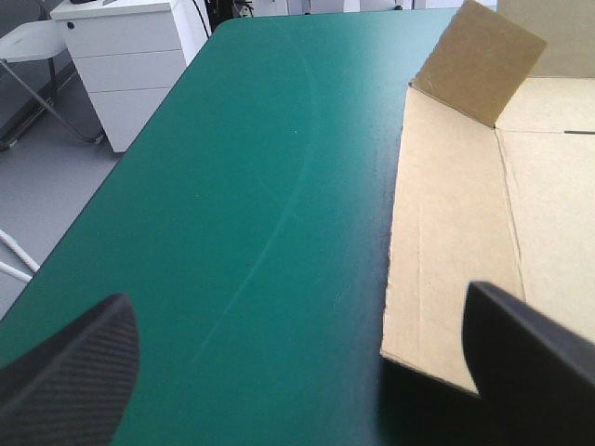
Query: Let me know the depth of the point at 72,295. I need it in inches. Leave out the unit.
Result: 14.1
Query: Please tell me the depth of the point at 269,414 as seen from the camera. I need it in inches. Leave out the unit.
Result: 10.7
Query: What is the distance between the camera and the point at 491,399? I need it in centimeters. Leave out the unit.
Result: 10.7
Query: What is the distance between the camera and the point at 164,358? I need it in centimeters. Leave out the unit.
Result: 30.7
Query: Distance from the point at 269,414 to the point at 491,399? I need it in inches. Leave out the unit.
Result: 7.6
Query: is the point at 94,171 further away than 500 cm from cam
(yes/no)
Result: No.
